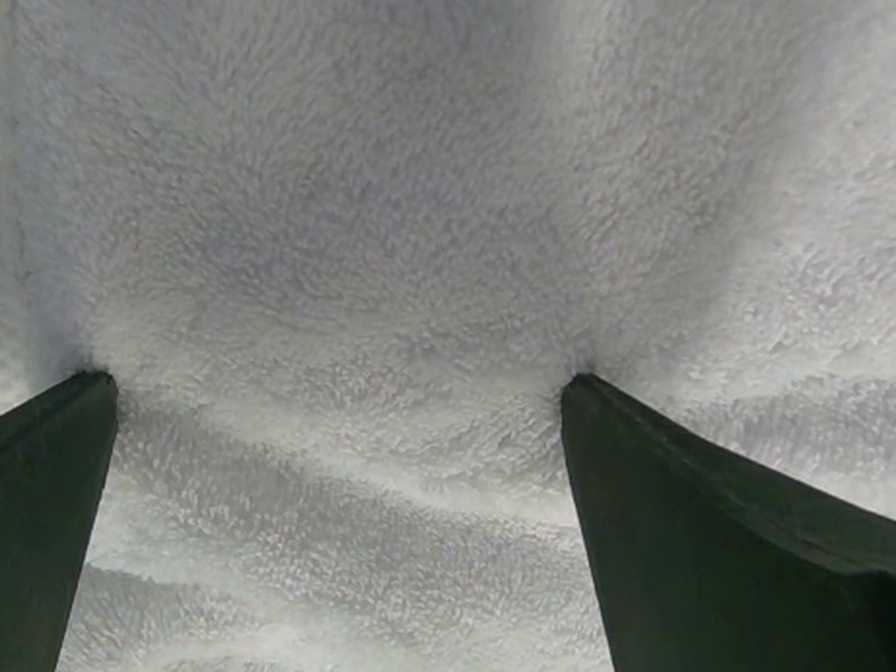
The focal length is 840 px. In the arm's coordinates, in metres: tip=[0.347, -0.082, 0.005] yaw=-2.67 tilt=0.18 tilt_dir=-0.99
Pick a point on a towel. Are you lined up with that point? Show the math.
Towel: pixel (350, 117)
Where the gripper would land: (337, 389)
Error right in the image ≈ 0.002 m
Error up in the image ≈ 0.052 m
Image right, in the arm's axes = (cos(yaw), sin(yaw)) = (cos(-2.67), sin(-2.67)) = (-0.891, -0.454)
Image up, in the arm's axes = (-sin(yaw), cos(yaw)) = (0.454, -0.891)
Move = error right × image right + error up × image up = 0.002 × (-0.891, -0.454) + 0.052 × (0.454, -0.891) = (0.022, -0.047) m
Goal = tip + move = (0.347, -0.082) + (0.022, -0.047) = (0.369, -0.129) m
Distance to move = √(0.022² + (-0.047)²) = 0.052 m
Lined up (within 0.02 m)? 0.052 ≥ 0.02, so no
